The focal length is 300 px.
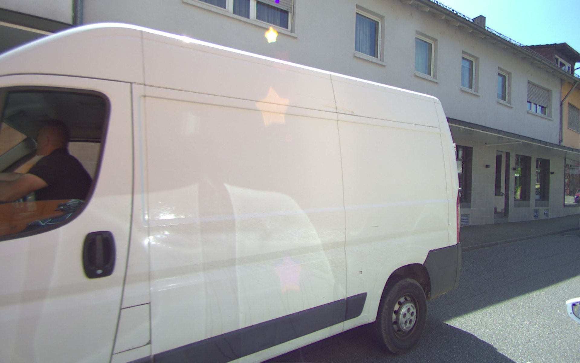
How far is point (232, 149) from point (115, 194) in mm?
747

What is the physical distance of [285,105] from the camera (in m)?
2.16

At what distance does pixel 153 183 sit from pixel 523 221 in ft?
47.7

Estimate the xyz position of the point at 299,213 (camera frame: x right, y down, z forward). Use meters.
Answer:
(0.05, 0.20, 2.13)

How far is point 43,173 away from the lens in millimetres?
1508

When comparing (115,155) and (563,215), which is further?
(563,215)

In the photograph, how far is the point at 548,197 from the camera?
14.5 metres

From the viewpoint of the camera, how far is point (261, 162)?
6.69 feet

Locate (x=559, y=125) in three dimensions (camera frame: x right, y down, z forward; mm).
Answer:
(13785, -2866, 15341)

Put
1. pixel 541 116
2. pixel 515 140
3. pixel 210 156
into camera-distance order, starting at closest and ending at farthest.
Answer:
pixel 210 156 < pixel 515 140 < pixel 541 116

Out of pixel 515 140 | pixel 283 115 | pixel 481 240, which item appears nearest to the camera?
pixel 283 115

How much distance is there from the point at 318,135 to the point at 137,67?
1.28 m

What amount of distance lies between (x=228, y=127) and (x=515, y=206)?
587 inches

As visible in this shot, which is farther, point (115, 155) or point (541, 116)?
point (541, 116)

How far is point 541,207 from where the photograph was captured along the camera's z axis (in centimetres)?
1424

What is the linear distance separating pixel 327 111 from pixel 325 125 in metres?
0.11

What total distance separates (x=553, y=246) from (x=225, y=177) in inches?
376

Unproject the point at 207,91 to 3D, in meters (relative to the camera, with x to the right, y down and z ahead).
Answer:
(-0.54, -0.56, 1.88)

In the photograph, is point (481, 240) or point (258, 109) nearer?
point (258, 109)

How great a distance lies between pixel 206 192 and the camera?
176 centimetres

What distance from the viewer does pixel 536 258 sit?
643 cm

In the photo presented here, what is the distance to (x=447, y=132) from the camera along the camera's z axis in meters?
3.29

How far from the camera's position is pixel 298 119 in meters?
2.20
